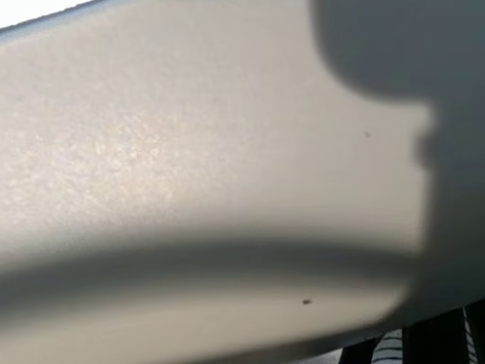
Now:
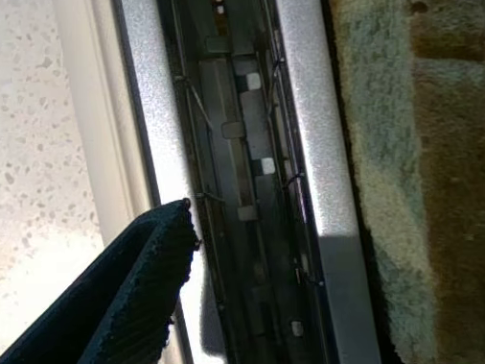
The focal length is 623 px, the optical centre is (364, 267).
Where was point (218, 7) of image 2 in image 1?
out of view
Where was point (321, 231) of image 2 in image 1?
out of view
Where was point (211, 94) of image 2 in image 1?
out of view
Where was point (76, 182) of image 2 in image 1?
out of view
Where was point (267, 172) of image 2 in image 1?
out of view
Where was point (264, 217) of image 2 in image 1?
out of view
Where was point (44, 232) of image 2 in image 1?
out of view
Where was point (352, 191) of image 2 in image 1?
out of view
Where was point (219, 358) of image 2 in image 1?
out of view
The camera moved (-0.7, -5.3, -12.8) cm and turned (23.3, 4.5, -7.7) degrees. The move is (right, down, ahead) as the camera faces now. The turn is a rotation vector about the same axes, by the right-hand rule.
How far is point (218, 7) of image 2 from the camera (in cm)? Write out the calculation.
Match in image 1: out of view, so can't triangulate
Estimated depth: about 15.7 cm
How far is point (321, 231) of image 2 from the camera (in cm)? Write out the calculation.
Match in image 1: out of view, so can't triangulate
Estimated depth: about 16.9 cm
